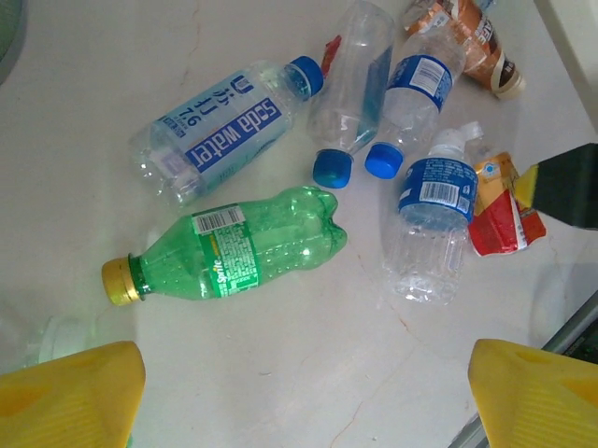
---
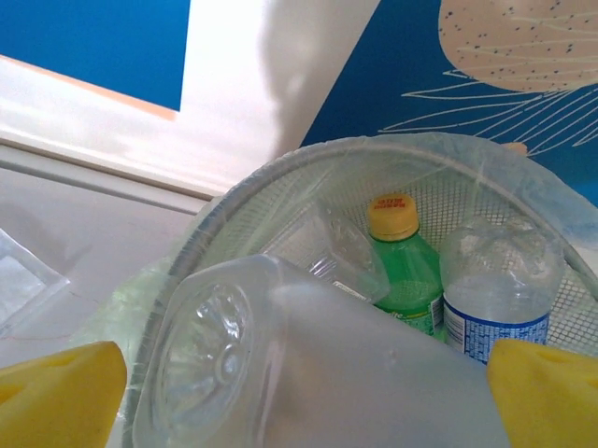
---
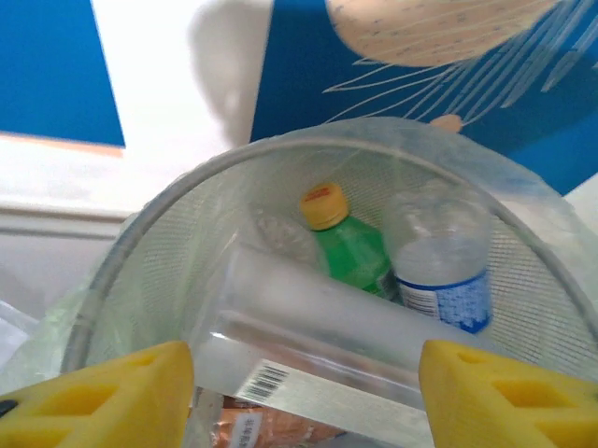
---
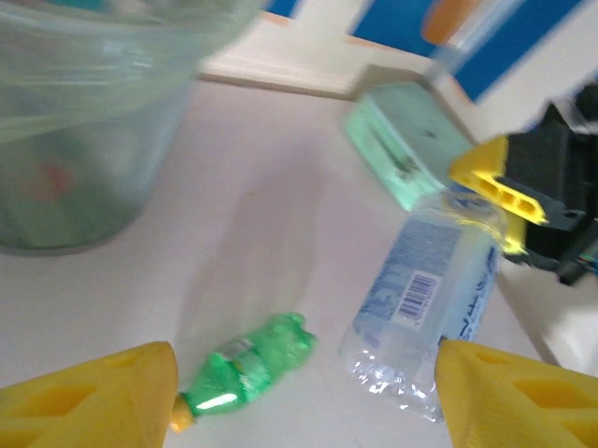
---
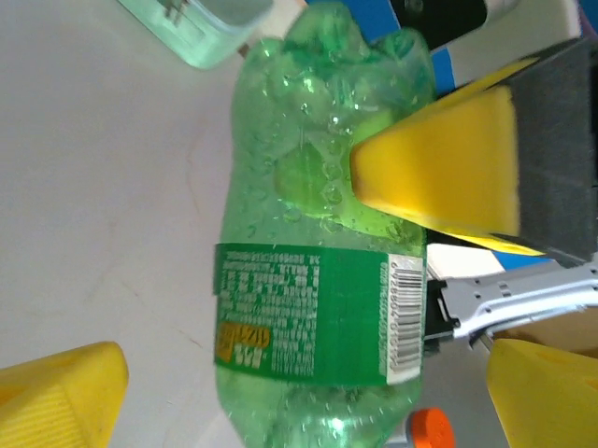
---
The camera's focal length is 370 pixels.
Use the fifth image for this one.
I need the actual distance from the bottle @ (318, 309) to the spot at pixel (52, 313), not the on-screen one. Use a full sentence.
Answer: The real-world distance between the bottle @ (318, 309) and the spot at pixel (52, 313) is approximately 30.4 centimetres.
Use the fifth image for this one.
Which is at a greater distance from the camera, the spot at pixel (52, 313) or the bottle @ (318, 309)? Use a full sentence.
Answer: Of the spot at pixel (52, 313) and the bottle @ (318, 309), the camera is farther from the spot at pixel (52, 313).
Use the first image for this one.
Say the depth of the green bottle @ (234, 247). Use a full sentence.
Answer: As far as I can tell, the green bottle @ (234, 247) is 22.8 centimetres from the camera.
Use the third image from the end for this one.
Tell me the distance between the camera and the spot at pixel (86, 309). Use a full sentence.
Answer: The spot at pixel (86, 309) appears at a camera distance of 14.5 centimetres.
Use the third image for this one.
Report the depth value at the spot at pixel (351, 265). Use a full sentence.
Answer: The photo places the spot at pixel (351, 265) at a depth of 24.2 centimetres.
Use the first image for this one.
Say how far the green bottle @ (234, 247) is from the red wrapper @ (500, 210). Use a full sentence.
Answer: The segment joining the green bottle @ (234, 247) and the red wrapper @ (500, 210) has a length of 25.5 centimetres.
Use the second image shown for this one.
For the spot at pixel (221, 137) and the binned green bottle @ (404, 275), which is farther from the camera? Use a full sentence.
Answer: Of the spot at pixel (221, 137) and the binned green bottle @ (404, 275), the more distant from the viewpoint is the spot at pixel (221, 137).
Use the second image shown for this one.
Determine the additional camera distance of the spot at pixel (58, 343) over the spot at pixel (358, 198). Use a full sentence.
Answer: Compared with the spot at pixel (358, 198), the spot at pixel (58, 343) is farther from the lens by 12.5 centimetres.
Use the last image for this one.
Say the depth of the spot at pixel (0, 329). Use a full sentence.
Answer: Relative to the camera, the spot at pixel (0, 329) sits at a depth of 27.3 centimetres.
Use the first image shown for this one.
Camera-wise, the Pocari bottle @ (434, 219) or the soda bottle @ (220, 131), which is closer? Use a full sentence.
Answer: Of the soda bottle @ (220, 131) and the Pocari bottle @ (434, 219), the one nearer the lens is the soda bottle.
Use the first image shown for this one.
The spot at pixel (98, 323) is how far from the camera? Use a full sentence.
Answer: The spot at pixel (98, 323) appears at a camera distance of 24.4 centimetres.
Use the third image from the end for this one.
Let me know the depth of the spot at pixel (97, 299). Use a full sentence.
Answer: The spot at pixel (97, 299) is at a depth of 15.0 centimetres.
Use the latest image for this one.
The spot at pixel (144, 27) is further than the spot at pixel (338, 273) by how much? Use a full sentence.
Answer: Along the optical axis, the spot at pixel (144, 27) is offset behind the spot at pixel (338, 273) by 44.0 centimetres.
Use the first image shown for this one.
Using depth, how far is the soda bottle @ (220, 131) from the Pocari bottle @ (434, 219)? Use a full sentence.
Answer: The distance of the soda bottle @ (220, 131) from the Pocari bottle @ (434, 219) is about 18.8 centimetres.
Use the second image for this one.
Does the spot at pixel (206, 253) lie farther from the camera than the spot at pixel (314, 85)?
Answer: Nope.
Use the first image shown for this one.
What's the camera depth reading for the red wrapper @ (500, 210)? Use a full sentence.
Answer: The camera's distance to the red wrapper @ (500, 210) comes out to 34.0 centimetres.
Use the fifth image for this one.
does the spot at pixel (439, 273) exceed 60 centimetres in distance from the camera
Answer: Yep.
